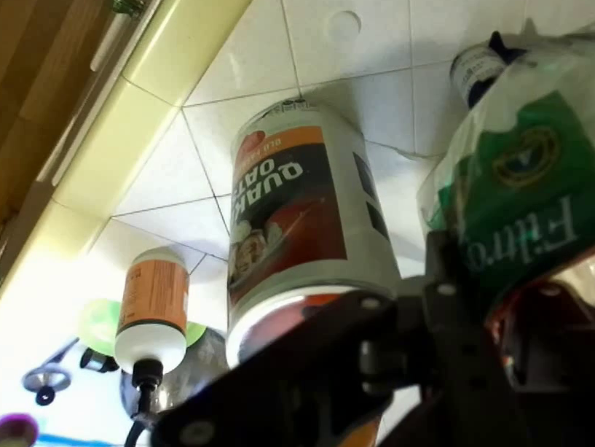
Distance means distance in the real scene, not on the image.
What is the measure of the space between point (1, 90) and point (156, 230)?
1.12 m

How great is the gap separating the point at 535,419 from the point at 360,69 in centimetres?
44.7

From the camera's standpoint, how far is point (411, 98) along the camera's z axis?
522 mm

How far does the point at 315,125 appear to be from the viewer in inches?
18.62

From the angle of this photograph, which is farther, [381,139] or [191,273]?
[191,273]

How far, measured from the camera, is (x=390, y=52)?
487 millimetres

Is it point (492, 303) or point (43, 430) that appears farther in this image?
point (43, 430)

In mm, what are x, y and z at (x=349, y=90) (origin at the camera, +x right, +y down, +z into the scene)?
(50, -128, 509)

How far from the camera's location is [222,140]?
53.2 centimetres

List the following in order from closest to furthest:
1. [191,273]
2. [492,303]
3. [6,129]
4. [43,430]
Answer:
1. [492,303]
2. [191,273]
3. [43,430]
4. [6,129]

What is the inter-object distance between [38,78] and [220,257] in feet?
3.54

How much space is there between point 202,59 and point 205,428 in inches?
16.78

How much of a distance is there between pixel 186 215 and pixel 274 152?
0.580ft

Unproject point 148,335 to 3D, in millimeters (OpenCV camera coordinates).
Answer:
(-141, 107, 541)

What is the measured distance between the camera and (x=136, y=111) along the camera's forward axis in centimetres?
49.7

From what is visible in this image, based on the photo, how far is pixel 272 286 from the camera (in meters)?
0.34

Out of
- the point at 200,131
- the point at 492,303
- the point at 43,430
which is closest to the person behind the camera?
the point at 492,303

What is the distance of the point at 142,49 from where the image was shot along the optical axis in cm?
46.0

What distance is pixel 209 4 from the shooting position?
0.44 m

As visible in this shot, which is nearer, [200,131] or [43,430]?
[200,131]

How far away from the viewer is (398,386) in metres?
0.12

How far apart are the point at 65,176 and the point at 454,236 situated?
1.559ft

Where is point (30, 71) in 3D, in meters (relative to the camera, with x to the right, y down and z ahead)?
(-0.669, -0.385, 1.448)
